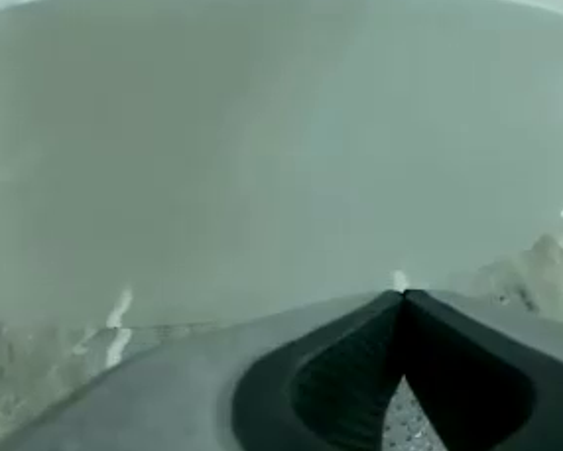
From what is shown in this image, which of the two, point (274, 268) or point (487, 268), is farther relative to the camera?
point (487, 268)

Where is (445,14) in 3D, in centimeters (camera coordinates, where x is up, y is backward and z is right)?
(16.4, -16.8, 11.7)

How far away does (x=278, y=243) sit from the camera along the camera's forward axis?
1.330 ft

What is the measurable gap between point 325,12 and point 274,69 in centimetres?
5.9

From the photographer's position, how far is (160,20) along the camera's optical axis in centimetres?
18.7

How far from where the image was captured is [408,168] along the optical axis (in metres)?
0.31

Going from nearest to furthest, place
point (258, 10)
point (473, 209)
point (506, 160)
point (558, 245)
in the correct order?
point (258, 10) < point (506, 160) < point (473, 209) < point (558, 245)

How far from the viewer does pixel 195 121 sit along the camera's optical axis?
0.835 ft

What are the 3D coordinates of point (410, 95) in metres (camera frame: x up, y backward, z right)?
(0.116, -0.231, 0.110)

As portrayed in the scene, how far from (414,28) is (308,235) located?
27.9 centimetres

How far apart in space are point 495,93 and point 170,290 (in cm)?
52.6

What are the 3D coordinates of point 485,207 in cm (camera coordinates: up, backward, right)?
(1.5, -39.3, 31.1)

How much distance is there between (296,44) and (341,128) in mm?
91

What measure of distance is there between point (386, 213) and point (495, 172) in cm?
16.4

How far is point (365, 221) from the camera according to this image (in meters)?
0.38

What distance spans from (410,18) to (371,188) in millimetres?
196

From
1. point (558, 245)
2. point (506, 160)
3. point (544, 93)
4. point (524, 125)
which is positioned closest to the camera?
point (544, 93)

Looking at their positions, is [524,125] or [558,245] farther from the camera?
[558,245]

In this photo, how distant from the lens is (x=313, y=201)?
345 mm

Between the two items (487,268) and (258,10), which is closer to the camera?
(258,10)

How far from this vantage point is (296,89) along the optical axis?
230 millimetres

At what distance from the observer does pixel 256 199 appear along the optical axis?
13.28 inches

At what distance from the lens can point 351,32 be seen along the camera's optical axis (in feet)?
0.62
